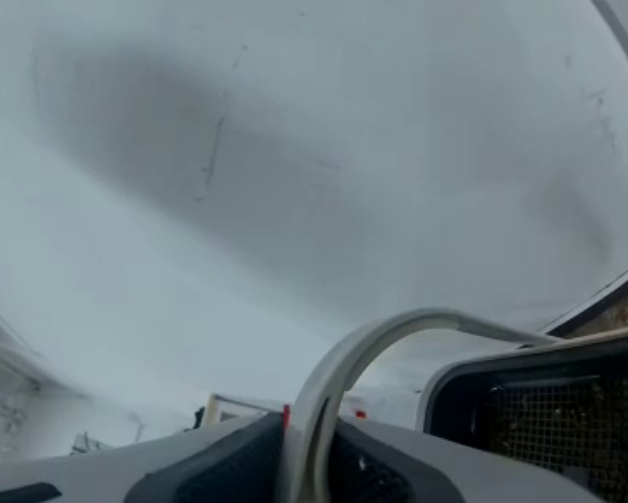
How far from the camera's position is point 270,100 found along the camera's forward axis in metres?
0.269

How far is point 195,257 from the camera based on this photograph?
438 millimetres

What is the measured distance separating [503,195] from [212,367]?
3.010 ft

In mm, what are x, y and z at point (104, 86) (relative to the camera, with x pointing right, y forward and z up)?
(-249, 241, 212)

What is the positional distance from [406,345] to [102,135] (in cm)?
73.5

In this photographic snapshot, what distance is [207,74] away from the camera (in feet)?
0.812

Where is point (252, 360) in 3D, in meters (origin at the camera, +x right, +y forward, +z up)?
(-0.186, 0.729, -0.329)

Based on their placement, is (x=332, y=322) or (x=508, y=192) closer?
(x=508, y=192)

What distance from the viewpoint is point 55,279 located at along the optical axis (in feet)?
1.715

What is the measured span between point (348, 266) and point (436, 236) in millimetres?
144

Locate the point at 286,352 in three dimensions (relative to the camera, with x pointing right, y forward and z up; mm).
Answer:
(-73, 670, -273)

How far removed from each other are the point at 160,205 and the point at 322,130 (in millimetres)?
263

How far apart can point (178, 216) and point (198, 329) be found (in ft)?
1.207

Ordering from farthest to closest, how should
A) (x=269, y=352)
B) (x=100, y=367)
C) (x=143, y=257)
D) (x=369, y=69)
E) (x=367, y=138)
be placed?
(x=100, y=367) → (x=269, y=352) → (x=143, y=257) → (x=367, y=138) → (x=369, y=69)

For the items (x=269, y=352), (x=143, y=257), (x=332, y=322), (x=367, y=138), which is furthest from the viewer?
(x=269, y=352)

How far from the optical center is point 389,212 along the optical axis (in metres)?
0.357

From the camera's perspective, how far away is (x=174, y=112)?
0.898 ft

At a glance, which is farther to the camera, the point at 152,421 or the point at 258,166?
the point at 152,421

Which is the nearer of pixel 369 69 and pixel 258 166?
pixel 369 69

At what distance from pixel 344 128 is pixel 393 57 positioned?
3.52 inches

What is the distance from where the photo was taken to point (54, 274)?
0.507m

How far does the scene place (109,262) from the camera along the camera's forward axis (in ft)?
1.513

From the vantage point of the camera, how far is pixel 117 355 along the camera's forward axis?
33.47 inches
